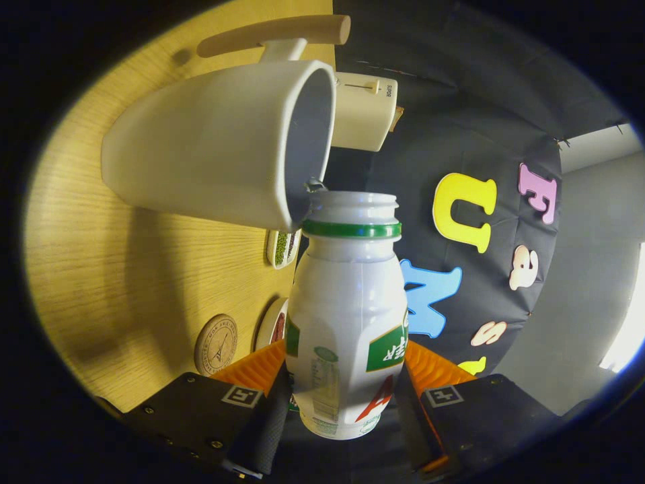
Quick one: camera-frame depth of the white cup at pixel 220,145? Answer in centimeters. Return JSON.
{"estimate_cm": 5.7}
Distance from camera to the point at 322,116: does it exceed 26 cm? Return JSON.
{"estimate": false}
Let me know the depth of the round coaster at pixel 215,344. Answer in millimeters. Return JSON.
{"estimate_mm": 200}
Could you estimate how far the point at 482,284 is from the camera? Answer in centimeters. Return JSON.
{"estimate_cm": 74.9}
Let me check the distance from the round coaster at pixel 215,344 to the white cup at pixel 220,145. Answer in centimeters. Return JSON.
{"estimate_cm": 23.5}
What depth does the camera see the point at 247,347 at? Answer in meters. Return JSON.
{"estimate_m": 0.309}
